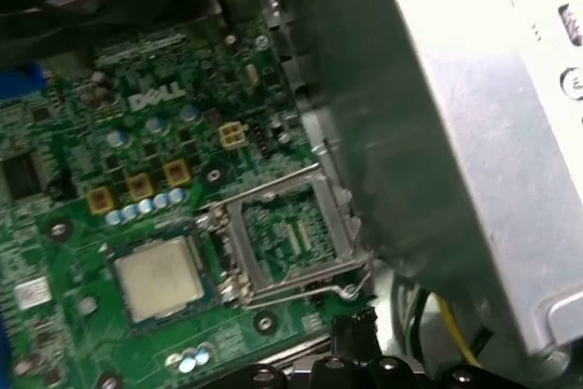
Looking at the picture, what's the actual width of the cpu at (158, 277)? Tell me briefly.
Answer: Around 3.4 cm, I'd say.
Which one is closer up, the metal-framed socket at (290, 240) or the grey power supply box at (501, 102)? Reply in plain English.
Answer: The grey power supply box, by the look of it.
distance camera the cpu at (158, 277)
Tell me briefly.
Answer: Maybe 19.5 cm.
